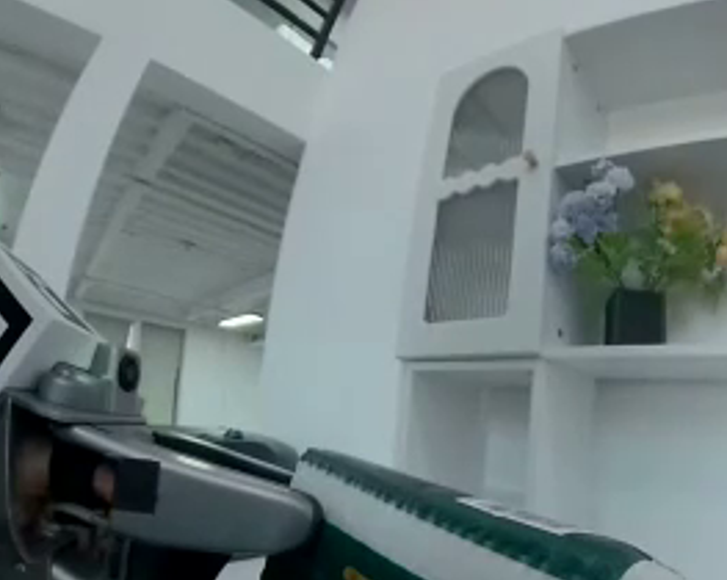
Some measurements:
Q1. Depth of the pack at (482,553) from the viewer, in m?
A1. 0.095 metres from the camera.

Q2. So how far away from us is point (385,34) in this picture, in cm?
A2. I'd estimate 189.1 centimetres.

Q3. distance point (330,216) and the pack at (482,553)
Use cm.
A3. About 162.1 centimetres, straight-line.

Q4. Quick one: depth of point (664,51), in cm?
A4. It's 64.8 centimetres away.

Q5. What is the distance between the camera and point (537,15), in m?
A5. That's 1.140 metres.

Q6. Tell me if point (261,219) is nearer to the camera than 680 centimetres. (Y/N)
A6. Y

